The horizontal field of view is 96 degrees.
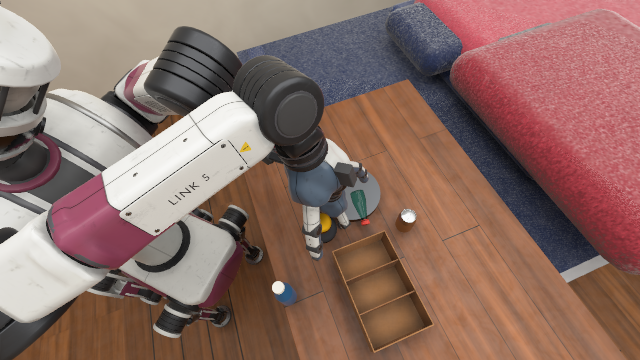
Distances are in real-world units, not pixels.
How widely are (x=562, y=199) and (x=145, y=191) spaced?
3.289 feet

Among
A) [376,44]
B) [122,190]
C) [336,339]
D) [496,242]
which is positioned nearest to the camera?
[122,190]

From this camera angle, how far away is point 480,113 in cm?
100.0

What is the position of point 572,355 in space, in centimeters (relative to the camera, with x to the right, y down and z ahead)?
(58.3, 40.5, 67.0)

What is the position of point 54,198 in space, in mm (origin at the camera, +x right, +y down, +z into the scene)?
(-413, 29, 452)

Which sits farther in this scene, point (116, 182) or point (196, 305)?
point (196, 305)

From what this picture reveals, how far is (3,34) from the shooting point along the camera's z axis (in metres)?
0.304

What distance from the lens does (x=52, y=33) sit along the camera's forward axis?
1490 mm

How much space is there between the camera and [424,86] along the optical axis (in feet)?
4.235

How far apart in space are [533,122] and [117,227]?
1.032 metres

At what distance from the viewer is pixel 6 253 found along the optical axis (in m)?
0.217

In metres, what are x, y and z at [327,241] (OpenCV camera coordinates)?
(0.021, 0.174, 0.823)

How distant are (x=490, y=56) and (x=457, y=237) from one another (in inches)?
25.09

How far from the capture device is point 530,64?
960 millimetres

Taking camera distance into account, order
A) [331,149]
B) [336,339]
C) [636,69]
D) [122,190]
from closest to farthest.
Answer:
[122,190] → [331,149] → [336,339] → [636,69]

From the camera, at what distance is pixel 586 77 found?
3.016 ft

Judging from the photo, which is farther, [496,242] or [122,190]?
[496,242]

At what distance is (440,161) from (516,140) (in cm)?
22.9

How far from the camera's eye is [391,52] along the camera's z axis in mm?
1410

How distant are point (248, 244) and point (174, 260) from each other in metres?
0.473

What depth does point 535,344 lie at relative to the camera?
26.95 inches

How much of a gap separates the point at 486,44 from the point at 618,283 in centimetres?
131.6

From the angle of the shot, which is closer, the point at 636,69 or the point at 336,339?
the point at 336,339
